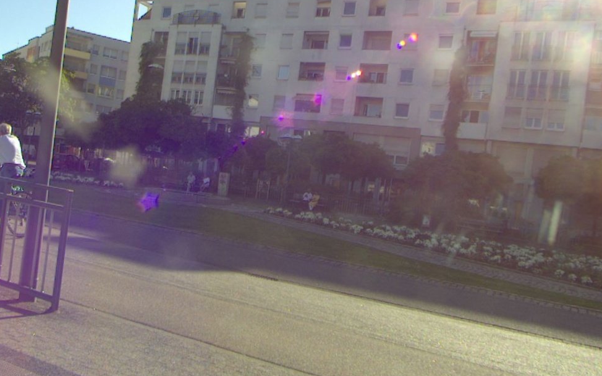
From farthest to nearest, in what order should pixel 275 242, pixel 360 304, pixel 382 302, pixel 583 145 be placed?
1. pixel 583 145
2. pixel 275 242
3. pixel 382 302
4. pixel 360 304

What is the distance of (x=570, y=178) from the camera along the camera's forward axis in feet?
96.8

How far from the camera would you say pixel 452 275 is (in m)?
12.8

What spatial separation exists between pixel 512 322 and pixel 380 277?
2.62 meters

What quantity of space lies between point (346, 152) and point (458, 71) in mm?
16373

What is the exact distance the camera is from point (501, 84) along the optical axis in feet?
163

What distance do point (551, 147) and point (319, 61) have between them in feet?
64.7

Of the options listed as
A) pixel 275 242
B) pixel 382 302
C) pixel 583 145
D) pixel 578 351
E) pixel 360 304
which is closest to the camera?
pixel 578 351

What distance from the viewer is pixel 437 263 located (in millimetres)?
14782

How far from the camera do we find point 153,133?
38.5 meters

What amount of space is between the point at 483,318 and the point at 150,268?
4719mm

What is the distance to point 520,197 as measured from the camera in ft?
170

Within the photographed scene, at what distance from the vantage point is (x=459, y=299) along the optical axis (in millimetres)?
10262

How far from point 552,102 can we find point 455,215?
2085 centimetres

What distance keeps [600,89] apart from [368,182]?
731 inches

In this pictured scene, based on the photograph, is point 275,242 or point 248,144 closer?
point 275,242

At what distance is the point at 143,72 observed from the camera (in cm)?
6205

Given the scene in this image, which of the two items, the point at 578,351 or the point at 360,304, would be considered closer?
the point at 578,351

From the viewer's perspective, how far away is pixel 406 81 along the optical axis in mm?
60167

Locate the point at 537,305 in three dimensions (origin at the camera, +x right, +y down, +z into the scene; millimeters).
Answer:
(3721, 1810, 10664)

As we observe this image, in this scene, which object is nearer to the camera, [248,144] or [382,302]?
[382,302]

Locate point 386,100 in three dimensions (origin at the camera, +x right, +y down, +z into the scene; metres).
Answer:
(7.03, -7.11, 53.64)

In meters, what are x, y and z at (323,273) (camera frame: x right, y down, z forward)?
(0.36, 1.45, 11.04)
